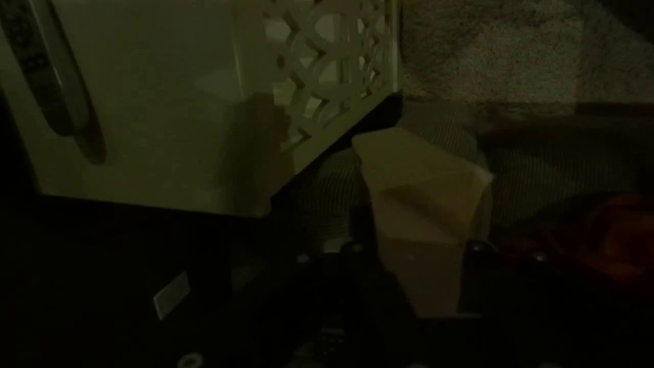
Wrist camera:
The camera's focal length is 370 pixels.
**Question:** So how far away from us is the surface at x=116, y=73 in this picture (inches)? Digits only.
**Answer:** 12.4

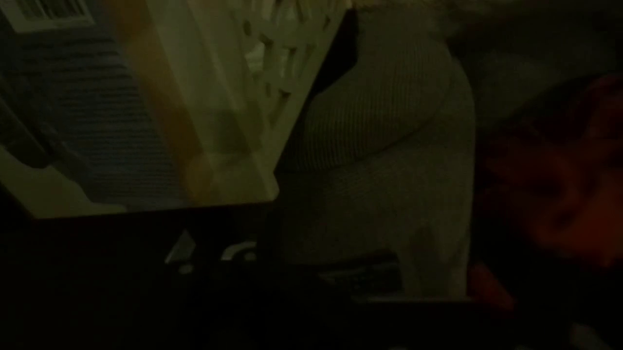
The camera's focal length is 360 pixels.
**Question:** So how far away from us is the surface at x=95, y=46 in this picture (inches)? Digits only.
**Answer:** 9.3

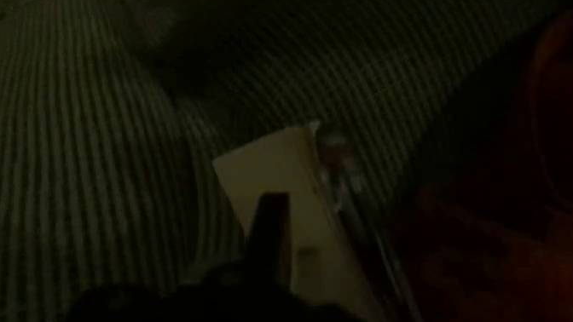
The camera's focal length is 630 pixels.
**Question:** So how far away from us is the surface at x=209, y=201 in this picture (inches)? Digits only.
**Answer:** 10.9

